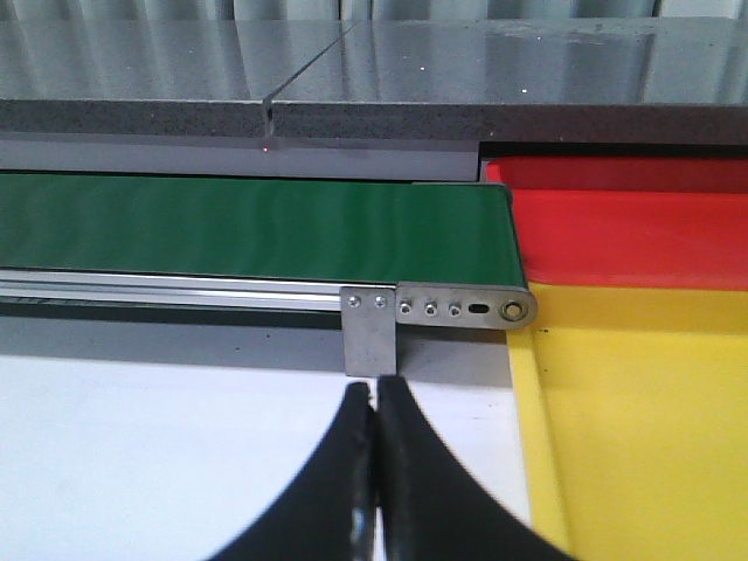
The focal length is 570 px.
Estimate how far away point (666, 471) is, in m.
0.30
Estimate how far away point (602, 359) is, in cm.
37.6
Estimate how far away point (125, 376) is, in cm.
38.2
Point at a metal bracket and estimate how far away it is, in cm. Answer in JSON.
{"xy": [367, 309], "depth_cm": 34.4}
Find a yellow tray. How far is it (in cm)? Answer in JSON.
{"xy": [632, 374], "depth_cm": 36.3}
